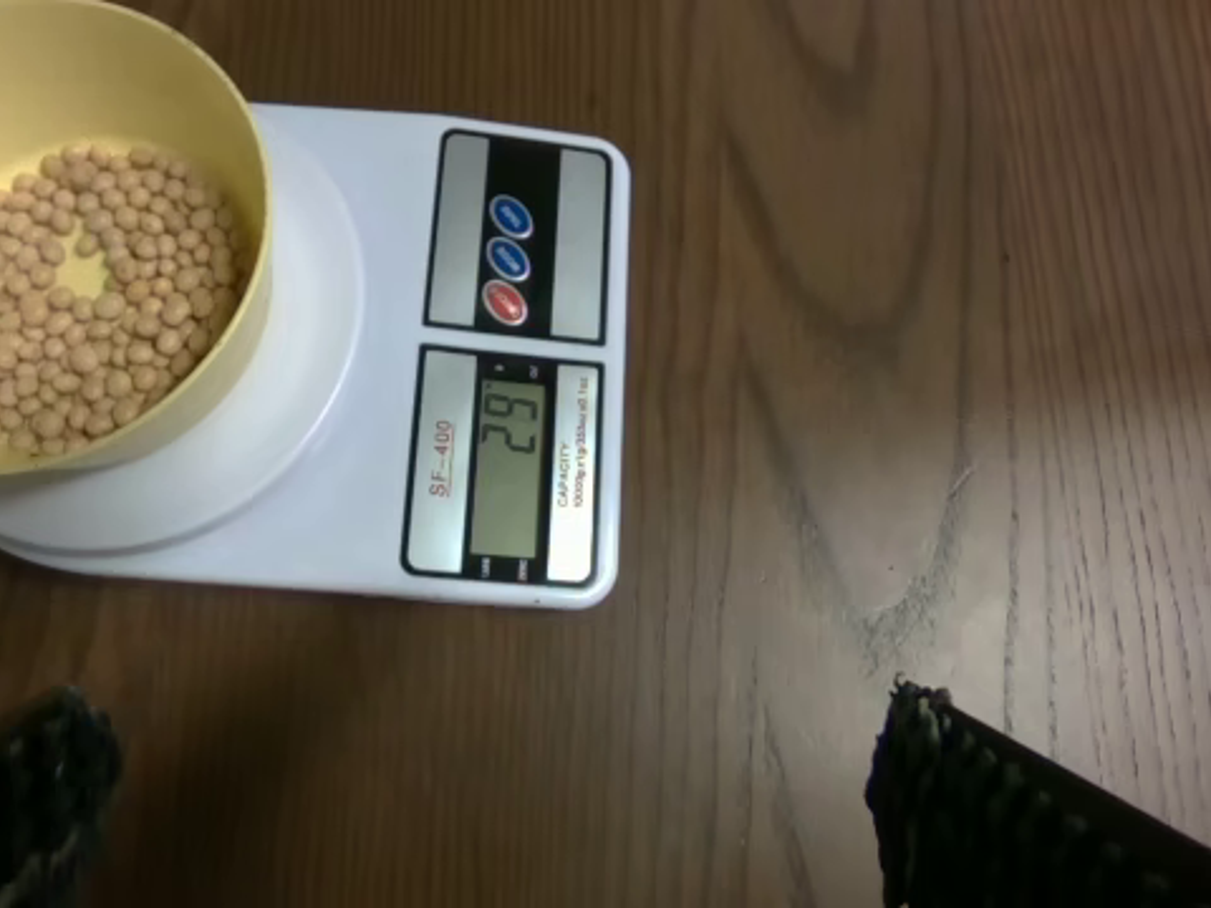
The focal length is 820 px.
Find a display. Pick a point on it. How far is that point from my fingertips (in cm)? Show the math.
Where the fingertips would meet: pixel (491, 744), depth ≈ 9.5 cm
Display: pixel (508, 462), depth ≈ 24.0 cm
Forward = object depth - fingertip depth = 24.0 - 9.5 = 14.5 cm
Right of the fingertips ≈ 0.3 cm
Down from the fingertips ≈ -3.1 cm
Total distance = √(forward² + right² + down²) = √(14.5² + 0.3² + (-3.1)²) = 14.8 cm
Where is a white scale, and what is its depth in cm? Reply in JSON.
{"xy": [397, 467], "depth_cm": 23.6}
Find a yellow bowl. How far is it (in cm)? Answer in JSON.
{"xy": [26, 76], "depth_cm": 21.4}
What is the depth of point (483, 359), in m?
0.25
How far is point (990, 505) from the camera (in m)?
0.26
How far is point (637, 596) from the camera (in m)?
0.25
